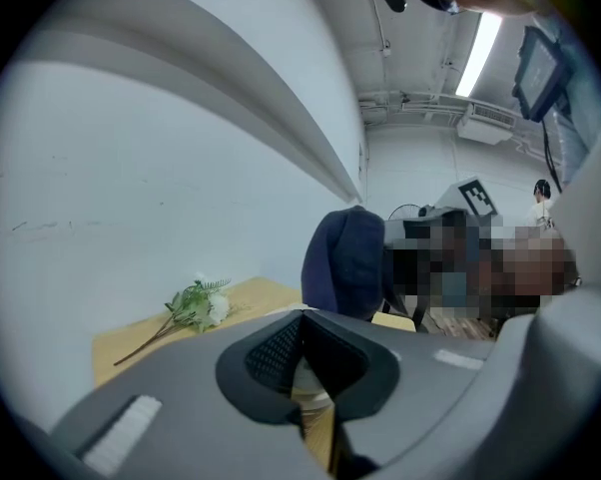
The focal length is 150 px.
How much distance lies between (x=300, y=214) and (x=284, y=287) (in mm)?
519

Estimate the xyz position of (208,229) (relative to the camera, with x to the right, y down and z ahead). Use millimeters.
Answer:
(-284, -34, 424)

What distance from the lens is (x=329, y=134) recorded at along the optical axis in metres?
0.793

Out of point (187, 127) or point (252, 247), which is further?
point (252, 247)

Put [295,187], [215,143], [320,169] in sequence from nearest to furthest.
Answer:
1. [215,143]
2. [295,187]
3. [320,169]

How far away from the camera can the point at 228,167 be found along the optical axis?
455 mm

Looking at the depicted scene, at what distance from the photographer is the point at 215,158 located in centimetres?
40.7

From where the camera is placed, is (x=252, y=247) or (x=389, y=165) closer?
(x=252, y=247)

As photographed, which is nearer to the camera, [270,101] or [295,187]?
[270,101]

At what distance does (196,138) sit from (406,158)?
129.72 inches

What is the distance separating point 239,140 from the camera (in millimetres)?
470

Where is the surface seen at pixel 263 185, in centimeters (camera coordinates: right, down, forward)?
(-16.1, -23.5, 61.6)

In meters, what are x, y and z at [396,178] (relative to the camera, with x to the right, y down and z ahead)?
(1.796, -1.165, 2.406)

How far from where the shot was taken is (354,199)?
2.395 meters

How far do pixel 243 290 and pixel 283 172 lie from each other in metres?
0.585

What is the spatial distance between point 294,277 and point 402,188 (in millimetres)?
2679

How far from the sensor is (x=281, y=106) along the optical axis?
514mm

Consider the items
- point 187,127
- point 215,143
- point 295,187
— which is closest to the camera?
point 187,127

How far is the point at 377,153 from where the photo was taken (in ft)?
8.332

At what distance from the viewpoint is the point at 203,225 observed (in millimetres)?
408

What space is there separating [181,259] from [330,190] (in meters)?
1.359

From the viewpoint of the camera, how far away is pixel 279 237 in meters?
0.761

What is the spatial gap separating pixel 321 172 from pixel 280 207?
657mm
